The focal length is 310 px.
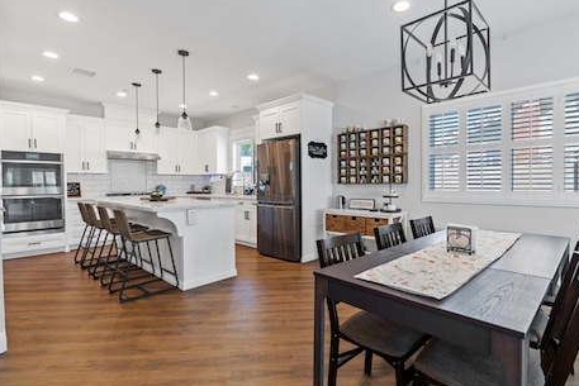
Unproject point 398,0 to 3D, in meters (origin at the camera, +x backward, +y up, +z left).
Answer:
(-2.47, 1.64, -0.94)

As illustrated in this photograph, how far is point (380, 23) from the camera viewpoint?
9.39 feet

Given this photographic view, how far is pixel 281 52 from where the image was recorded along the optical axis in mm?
3602

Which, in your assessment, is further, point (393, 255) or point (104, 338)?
point (104, 338)

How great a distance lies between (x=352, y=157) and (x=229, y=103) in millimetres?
2917

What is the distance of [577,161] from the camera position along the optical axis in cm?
255

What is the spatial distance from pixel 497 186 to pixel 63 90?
645 cm

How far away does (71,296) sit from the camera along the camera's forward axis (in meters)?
3.32

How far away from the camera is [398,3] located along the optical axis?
98.5 inches

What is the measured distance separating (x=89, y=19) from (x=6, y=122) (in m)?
2.96

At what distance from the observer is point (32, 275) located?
13.4 feet

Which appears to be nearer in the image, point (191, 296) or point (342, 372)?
point (342, 372)

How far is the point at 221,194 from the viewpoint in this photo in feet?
23.1

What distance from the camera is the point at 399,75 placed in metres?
3.80

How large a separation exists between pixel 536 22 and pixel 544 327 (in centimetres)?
289

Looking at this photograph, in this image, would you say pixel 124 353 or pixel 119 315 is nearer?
pixel 124 353

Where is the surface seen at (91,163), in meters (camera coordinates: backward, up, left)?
(-5.80, 0.53, 3.43)

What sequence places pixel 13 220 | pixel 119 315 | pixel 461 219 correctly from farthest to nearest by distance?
1. pixel 13 220
2. pixel 461 219
3. pixel 119 315

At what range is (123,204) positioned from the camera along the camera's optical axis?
152 inches

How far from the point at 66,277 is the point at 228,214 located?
2083 mm

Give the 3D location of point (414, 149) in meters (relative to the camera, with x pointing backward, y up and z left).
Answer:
(-3.74, 0.55, -1.63)

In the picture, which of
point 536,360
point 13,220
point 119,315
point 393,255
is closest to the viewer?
point 536,360

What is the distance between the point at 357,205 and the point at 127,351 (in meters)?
2.99
